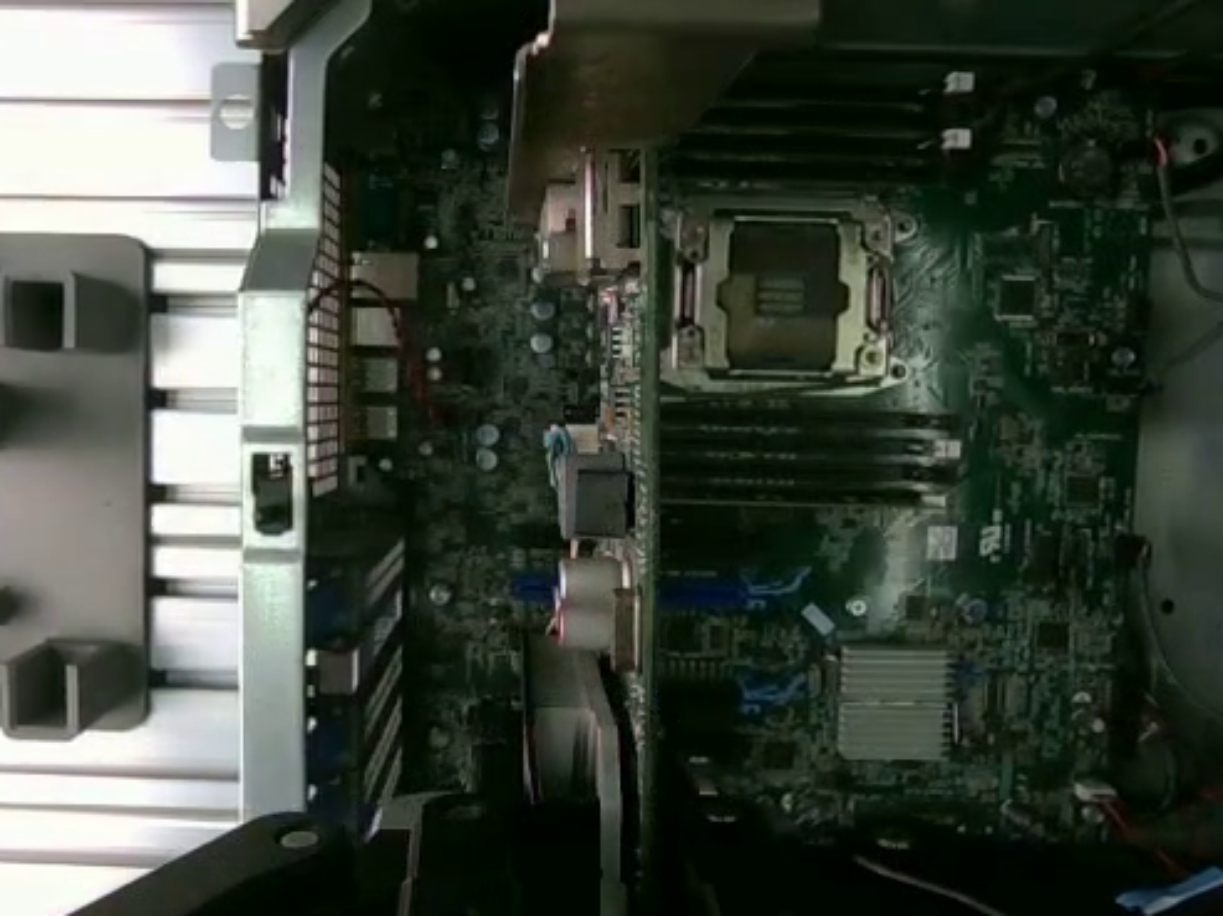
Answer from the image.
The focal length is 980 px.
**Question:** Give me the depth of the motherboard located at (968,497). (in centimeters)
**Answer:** 38.2

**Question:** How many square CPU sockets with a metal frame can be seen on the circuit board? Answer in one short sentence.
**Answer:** There is one CPU socket in view.

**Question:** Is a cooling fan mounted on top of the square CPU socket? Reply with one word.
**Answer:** No

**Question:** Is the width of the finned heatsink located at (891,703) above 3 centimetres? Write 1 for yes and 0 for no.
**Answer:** 1

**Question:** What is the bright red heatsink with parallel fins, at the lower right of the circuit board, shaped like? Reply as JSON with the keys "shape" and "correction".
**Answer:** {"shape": "roughly square block", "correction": "The finned heatsink is silver-grey, not bright red."}

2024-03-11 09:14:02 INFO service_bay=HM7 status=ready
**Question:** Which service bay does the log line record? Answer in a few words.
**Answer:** Service bay HM7

